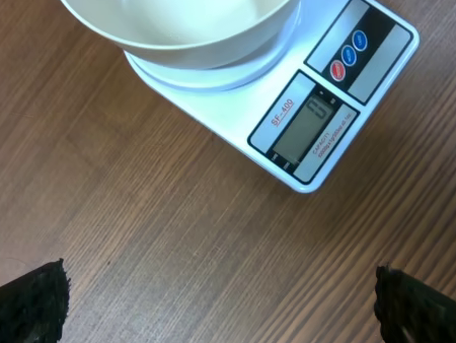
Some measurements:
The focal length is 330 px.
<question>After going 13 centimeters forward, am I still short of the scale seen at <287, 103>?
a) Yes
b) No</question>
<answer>a)</answer>
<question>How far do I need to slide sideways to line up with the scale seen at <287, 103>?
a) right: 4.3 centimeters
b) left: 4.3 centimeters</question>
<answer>a)</answer>
